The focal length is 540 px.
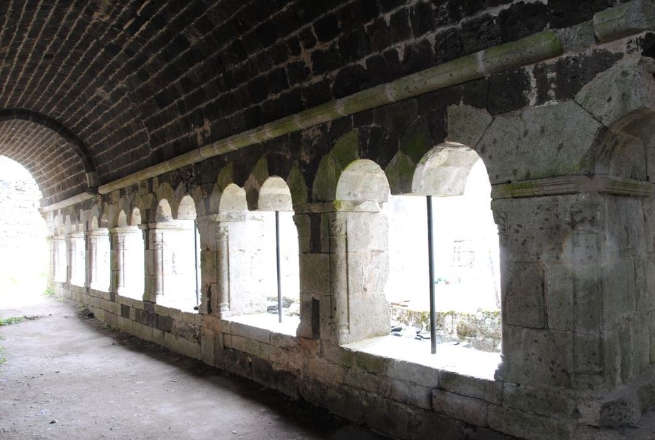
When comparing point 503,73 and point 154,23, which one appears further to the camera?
point 154,23

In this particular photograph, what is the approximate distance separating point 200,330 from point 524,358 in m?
4.39

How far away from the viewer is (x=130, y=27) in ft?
19.4

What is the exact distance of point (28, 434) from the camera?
14.3ft

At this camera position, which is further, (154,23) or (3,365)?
(3,365)

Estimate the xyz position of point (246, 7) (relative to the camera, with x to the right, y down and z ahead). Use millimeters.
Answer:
(-704, -1848, 4691)

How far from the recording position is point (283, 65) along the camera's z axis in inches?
190

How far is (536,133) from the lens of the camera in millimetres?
2924

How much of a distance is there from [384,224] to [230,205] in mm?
2240

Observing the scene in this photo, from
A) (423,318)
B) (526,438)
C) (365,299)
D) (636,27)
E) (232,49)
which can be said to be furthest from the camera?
(423,318)

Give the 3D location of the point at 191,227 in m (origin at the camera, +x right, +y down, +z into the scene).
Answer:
(-2.08, 0.11, 8.23)

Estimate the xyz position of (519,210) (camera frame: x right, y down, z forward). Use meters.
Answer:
(1.07, -0.05, 2.99)

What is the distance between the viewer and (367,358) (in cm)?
398

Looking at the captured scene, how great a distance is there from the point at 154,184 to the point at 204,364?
2.90m

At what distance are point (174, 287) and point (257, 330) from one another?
10.3 ft

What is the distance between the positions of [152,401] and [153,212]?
11.5 feet

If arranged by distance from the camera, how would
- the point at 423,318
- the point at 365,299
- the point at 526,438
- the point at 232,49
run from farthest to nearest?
the point at 423,318, the point at 232,49, the point at 365,299, the point at 526,438

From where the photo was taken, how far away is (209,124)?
618cm

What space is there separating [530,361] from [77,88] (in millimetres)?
7909

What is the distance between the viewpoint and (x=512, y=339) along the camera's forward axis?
3.05m

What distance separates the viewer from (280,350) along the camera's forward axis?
16.4 ft

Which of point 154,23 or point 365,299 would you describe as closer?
point 365,299

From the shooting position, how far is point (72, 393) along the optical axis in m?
5.48
